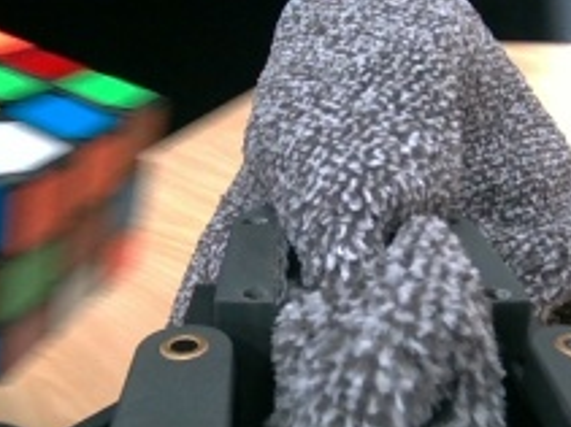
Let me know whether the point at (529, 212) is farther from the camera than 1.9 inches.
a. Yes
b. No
a
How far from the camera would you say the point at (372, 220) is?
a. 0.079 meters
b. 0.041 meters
a
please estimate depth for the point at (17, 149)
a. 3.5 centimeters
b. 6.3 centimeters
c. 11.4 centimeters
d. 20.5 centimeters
c
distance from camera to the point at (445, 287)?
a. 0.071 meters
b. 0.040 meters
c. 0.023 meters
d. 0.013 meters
a
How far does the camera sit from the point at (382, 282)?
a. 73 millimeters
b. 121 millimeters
a
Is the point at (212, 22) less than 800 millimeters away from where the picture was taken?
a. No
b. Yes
a
